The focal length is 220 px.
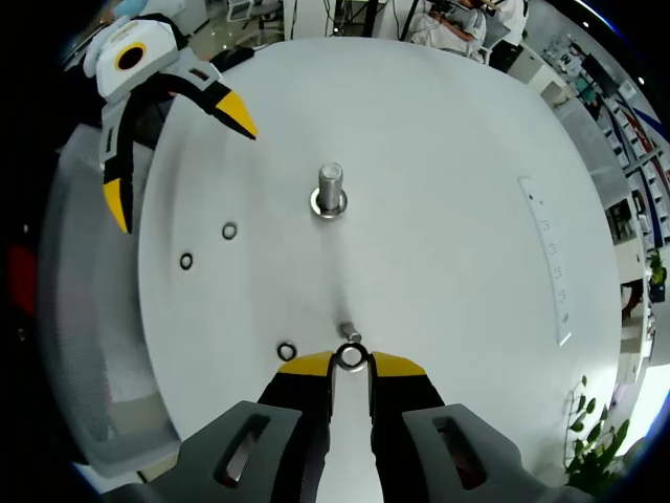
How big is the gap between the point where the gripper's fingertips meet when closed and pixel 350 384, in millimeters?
85

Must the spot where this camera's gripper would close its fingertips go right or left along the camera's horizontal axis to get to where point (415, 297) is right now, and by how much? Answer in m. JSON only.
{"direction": "right", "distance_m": 0.068}

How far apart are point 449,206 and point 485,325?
0.146m

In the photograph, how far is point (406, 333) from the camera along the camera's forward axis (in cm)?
20.1

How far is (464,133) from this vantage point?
274 millimetres

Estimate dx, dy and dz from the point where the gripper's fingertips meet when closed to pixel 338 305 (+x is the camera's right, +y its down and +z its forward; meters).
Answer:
(-0.008, -0.016, 0.077)

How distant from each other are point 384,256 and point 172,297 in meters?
0.233

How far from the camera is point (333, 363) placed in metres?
0.093

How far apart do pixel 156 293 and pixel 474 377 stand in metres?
0.378

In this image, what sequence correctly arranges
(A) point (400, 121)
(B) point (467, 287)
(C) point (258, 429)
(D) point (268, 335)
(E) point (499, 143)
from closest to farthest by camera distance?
(C) point (258, 429) → (D) point (268, 335) → (B) point (467, 287) → (A) point (400, 121) → (E) point (499, 143)

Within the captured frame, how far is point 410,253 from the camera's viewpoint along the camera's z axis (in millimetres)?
220

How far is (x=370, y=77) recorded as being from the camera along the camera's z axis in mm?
286

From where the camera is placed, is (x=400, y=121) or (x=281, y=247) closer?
(x=281, y=247)

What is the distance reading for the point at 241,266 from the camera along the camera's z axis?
0.663ft

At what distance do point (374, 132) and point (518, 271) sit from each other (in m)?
0.267

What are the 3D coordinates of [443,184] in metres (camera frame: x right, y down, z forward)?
(0.124, -0.087, 0.244)

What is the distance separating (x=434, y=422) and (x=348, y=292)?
159 mm

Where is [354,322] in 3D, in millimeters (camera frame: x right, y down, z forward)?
(11, 61, 200)

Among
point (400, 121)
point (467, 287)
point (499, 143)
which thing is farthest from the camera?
point (499, 143)

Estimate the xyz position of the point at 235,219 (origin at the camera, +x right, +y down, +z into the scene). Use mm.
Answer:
(-113, -38, 212)

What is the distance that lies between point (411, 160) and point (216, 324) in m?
0.286

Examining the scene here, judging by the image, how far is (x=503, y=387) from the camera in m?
0.193

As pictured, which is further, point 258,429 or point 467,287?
point 467,287

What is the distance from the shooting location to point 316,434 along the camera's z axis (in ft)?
0.161

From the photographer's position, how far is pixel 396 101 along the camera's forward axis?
27.4cm

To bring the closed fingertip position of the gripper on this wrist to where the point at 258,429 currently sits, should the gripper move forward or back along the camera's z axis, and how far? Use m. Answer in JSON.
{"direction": "back", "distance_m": 0.079}

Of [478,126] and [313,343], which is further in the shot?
[478,126]
